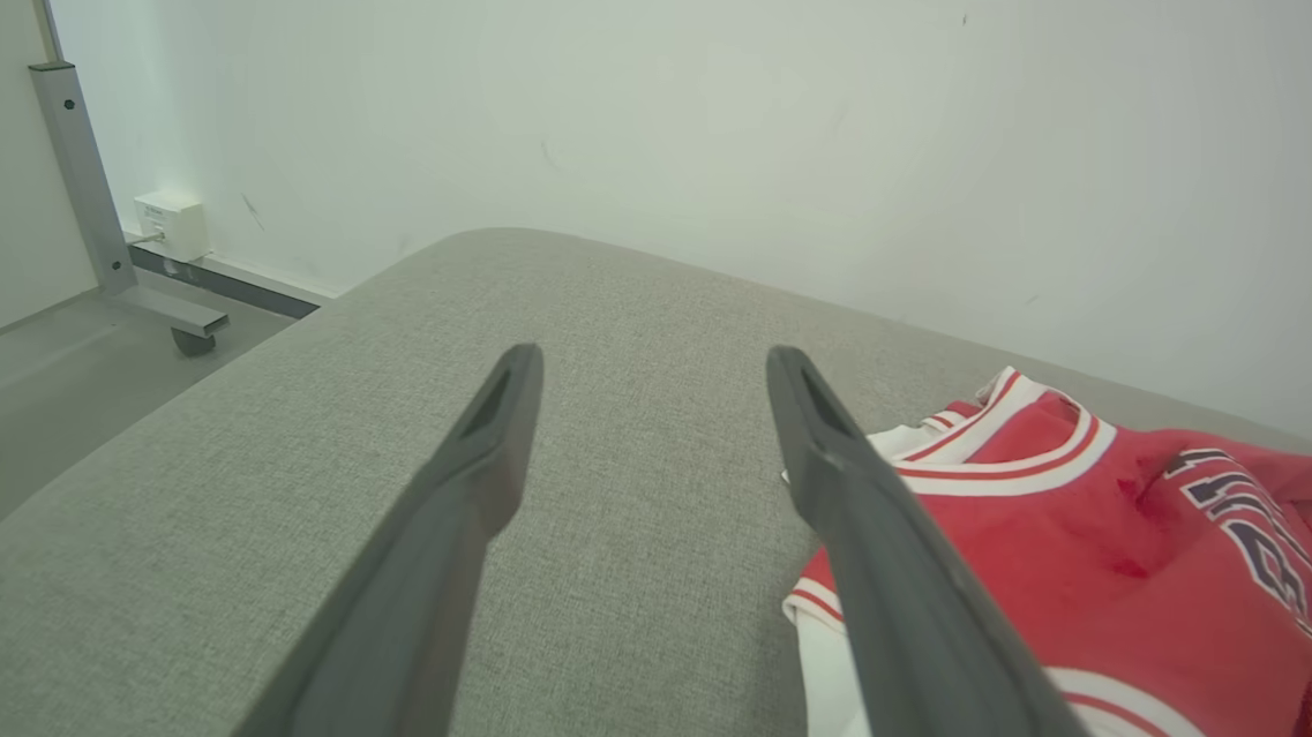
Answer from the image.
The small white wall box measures 10.2 centimeters across.
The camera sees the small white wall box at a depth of 81.7 centimeters.
